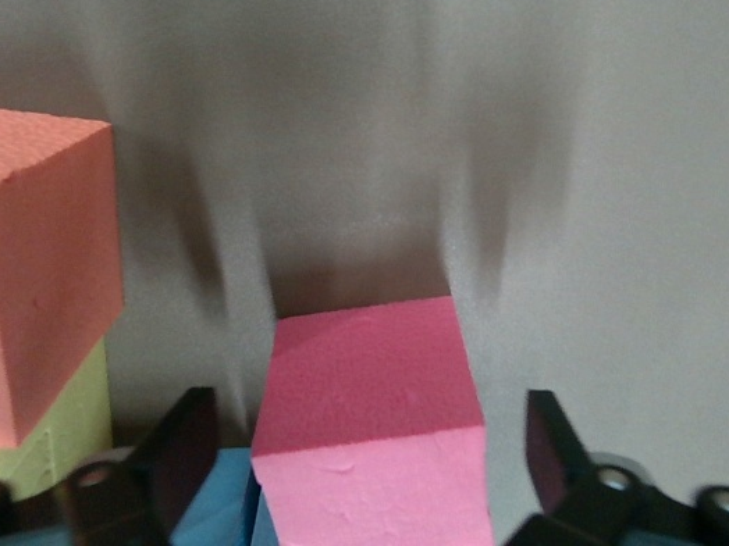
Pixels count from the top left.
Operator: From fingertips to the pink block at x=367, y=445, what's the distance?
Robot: 1.6 in
